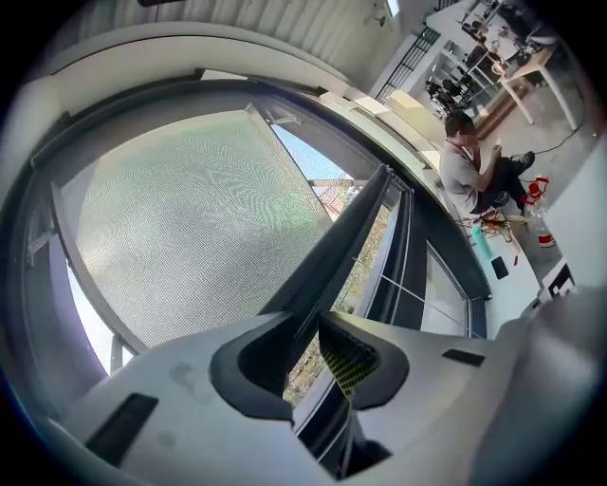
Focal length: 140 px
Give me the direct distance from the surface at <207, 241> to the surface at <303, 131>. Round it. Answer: 0.51 metres
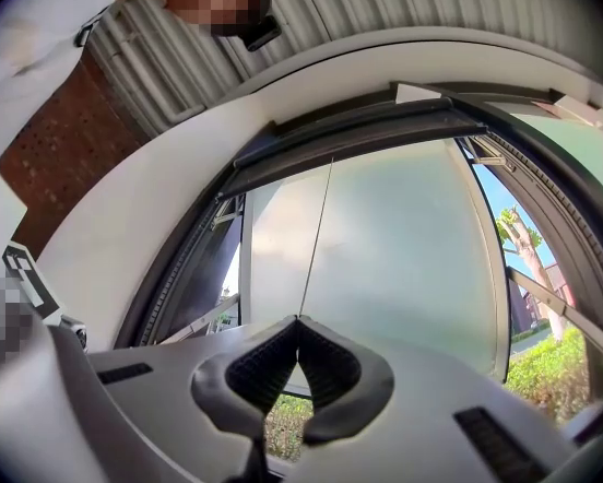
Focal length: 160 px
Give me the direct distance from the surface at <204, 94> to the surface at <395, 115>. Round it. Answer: 1.70 metres
